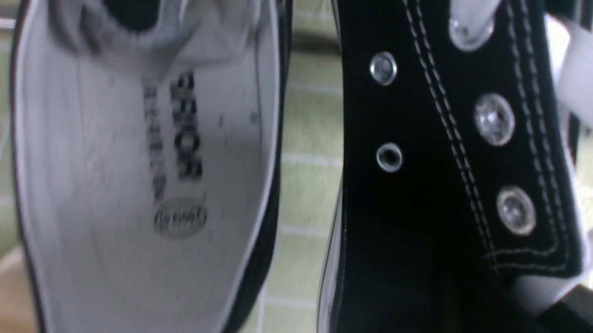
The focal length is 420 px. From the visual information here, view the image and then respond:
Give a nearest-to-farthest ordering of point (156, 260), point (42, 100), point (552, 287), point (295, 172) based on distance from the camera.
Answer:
point (552, 287)
point (42, 100)
point (156, 260)
point (295, 172)

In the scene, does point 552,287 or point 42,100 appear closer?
point 552,287

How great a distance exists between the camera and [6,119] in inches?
9.31

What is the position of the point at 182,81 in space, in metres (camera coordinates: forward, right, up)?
(0.144, -0.039, 0.031)

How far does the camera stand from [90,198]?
0.140 m

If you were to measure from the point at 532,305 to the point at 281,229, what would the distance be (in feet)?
0.540

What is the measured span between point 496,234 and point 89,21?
12.5 centimetres

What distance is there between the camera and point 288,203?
9.65 inches

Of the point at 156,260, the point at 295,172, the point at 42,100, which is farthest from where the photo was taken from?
the point at 295,172

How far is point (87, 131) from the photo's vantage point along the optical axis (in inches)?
5.53

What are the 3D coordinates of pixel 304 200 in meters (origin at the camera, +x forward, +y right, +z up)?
(0.246, 0.005, -0.018)

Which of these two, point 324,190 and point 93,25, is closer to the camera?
point 93,25

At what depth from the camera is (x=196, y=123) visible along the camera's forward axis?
14.8 cm

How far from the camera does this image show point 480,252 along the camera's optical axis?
10.0 centimetres

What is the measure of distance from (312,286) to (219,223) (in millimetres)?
112

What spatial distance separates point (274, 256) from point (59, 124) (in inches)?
5.64

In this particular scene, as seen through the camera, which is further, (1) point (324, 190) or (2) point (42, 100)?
(1) point (324, 190)

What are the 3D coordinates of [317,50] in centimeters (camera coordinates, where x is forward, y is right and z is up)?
(25.0, 1.2, 7.2)

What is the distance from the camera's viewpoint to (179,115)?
147mm

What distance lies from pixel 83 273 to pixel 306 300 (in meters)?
0.138

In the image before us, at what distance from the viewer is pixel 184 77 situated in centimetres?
14.4

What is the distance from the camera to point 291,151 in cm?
24.7
